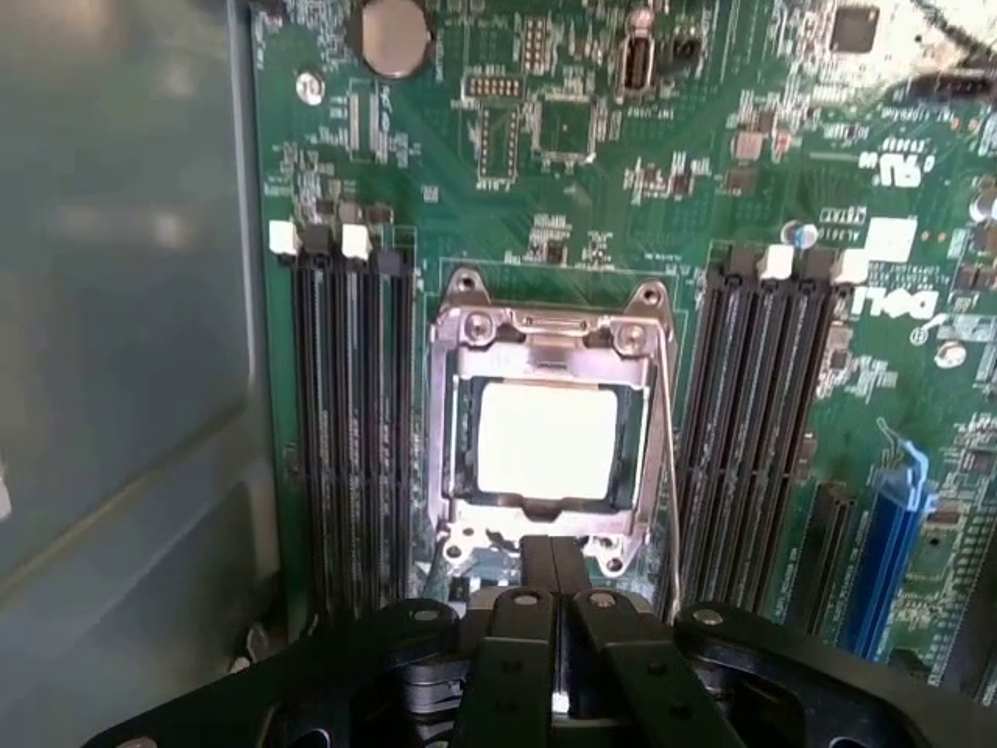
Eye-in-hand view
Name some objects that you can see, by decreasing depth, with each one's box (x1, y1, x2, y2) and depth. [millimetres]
1. black RAM slot: [785, 483, 854, 634], 196 mm
2. silver CPU socket: [427, 270, 676, 578], 190 mm
3. blue expansion slot: [838, 439, 938, 659], 185 mm
4. black RAM slot: [388, 274, 414, 600], 185 mm
5. green motherboard: [252, 0, 997, 703], 172 mm
6. gray metal panel: [0, 0, 276, 746], 140 mm

